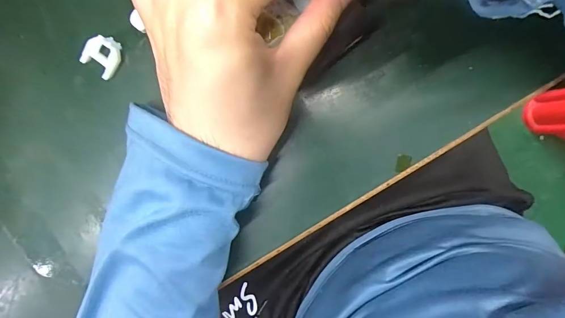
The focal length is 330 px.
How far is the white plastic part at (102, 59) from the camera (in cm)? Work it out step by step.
Opposite edges: (86, 42), (118, 67)
True size ~ 2.6 cm
Size in pixels = sqrt((118 - 86)**2 + (67 - 42)**2) = 41 px
Distance from the camera = focal length * true size / size in pixels = 330 * 2.6 / 41 = 20.9 cm
